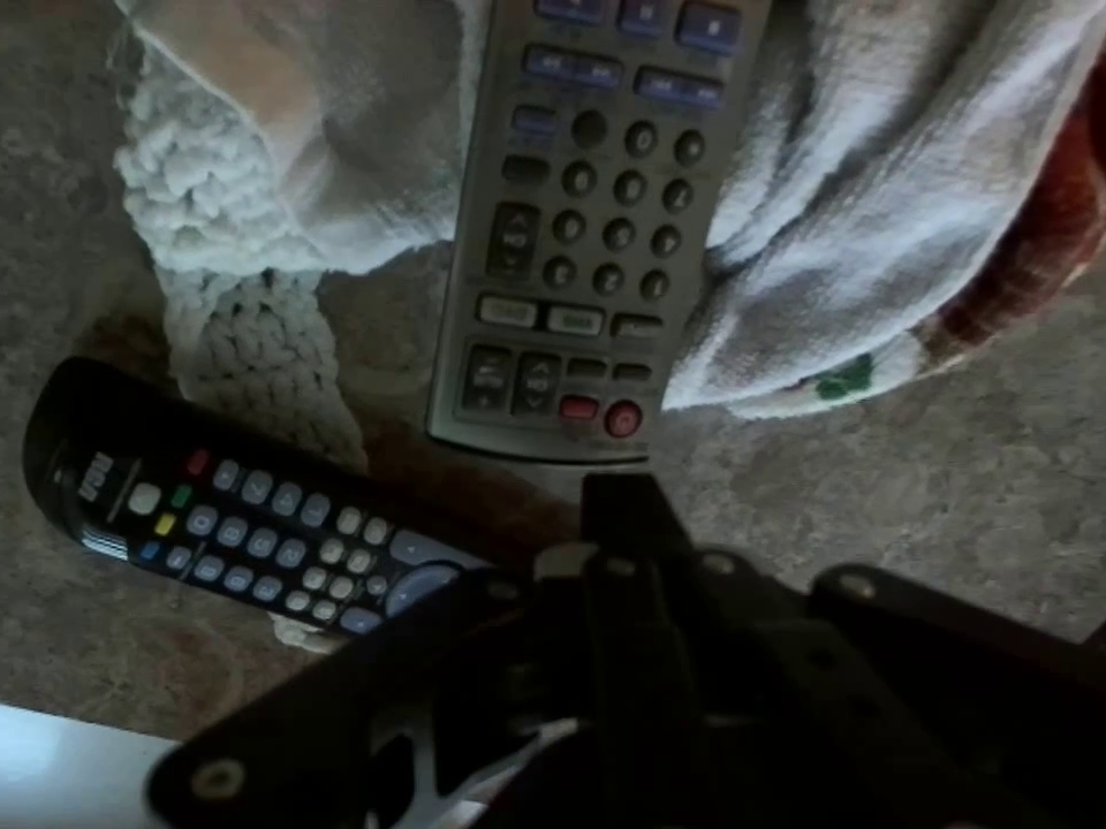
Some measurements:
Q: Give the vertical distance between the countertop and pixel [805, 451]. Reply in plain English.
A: Its height is 0 mm.
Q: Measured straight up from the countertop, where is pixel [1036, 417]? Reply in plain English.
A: Its height is 0 mm.
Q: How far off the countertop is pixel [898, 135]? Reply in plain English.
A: It's 57 mm up.
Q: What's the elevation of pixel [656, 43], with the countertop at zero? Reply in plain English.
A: It's 59 mm up.
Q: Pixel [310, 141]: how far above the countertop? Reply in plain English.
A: It's 45 mm up.
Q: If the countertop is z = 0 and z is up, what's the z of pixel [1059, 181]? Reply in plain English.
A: It's 60 mm up.
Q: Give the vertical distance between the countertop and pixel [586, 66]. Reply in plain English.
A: Its height is 61 mm.
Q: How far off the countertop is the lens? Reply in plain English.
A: It's 217 mm up.
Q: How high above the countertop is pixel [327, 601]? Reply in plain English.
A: Its height is 32 mm.
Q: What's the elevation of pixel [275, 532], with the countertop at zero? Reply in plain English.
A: It's 33 mm up.
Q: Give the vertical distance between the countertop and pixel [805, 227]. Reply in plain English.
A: It's 49 mm up.
